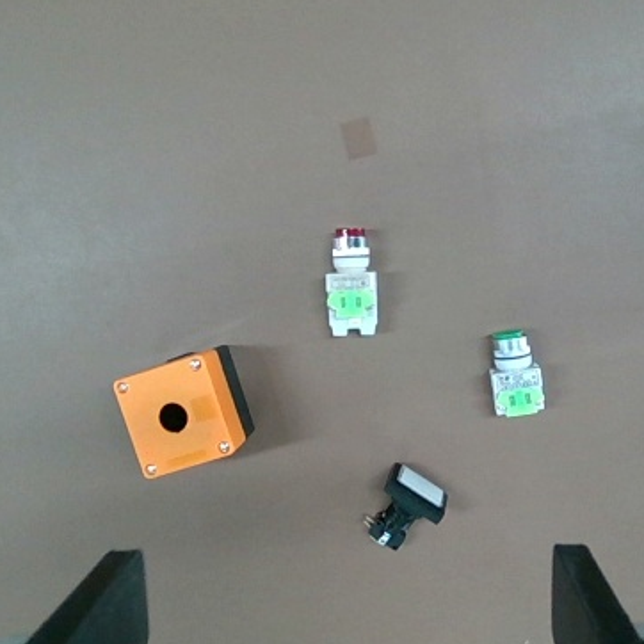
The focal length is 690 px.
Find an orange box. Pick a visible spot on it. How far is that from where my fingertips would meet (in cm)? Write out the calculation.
Where the fingertips would meet: at (353, 563), depth ≈ 16.4 cm
Orange box: at (187, 418), depth ≈ 50.3 cm
Ahead = object depth − fingertip depth = 50.3 − 16.4 = 33.9 cm
Right of the fingertips ≈ -14.2 cm
Down from the fingertips ≈ 2.2 cm
Distance = √(ahead² + right² + down²) = √(33.9² + (-14.2)² + 2.2²) = 36.8 cm
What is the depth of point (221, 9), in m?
0.536
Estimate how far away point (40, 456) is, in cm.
57.0
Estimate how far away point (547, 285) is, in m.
0.541
